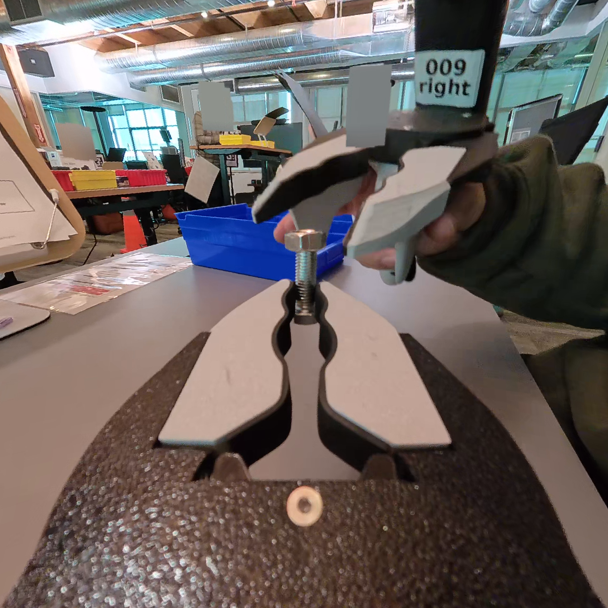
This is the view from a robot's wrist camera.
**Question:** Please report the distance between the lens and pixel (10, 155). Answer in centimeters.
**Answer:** about 34.0 cm

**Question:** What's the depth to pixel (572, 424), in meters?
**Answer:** about 0.233 m

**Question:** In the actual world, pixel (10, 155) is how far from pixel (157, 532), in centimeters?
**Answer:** about 47.9 cm

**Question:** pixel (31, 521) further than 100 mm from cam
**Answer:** yep

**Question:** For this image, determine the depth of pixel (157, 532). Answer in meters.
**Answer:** about 0.045 m

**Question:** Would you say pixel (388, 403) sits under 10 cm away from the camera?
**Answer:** yep

